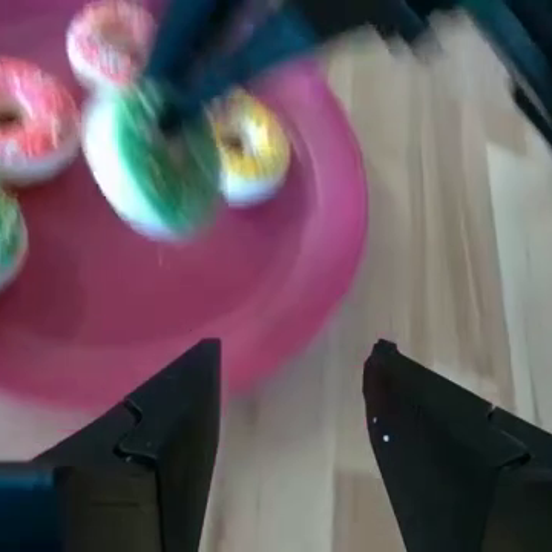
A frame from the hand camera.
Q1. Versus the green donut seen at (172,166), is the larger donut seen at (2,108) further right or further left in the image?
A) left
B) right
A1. A)

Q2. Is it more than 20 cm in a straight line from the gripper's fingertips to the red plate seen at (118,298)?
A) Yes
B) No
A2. B)

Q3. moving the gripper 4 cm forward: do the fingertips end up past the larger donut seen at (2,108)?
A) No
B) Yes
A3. A)

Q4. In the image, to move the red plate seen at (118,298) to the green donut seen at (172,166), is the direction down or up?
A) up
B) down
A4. A)

